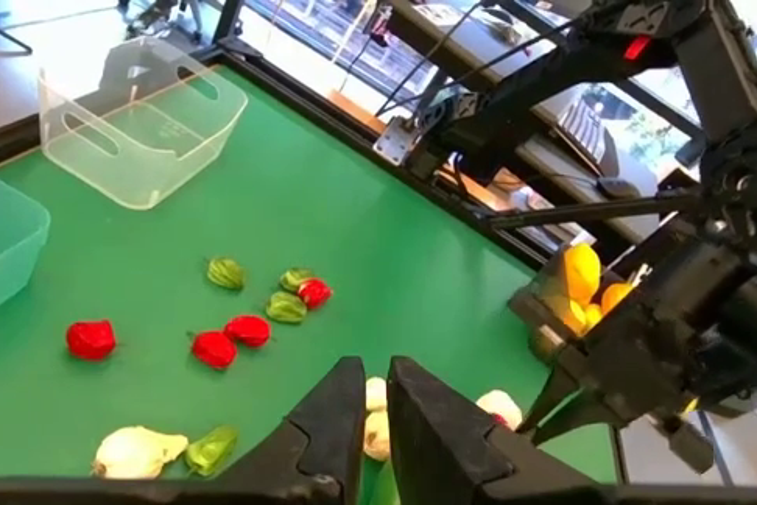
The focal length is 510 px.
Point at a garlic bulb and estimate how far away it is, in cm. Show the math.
Pixel: (134, 452)
Endpoints: (97, 452), (181, 452)
Size in pixels = 181 - 97 = 84 px
Real size ~ 5.5 cm
Distance = focal length * real size / size in pixels = 510 * 5.5 / 84 = 33.4 cm
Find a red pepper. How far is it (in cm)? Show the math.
Pixel: (249, 329)
Endpoints: (225, 331), (270, 331)
Size in pixels = 270 - 225 = 45 px
Real size ~ 3.9 cm
Distance = focal length * real size / size in pixels = 510 * 3.9 / 45 = 44.2 cm
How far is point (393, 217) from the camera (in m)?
0.723
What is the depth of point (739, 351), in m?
0.320
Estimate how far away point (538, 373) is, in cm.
64.4
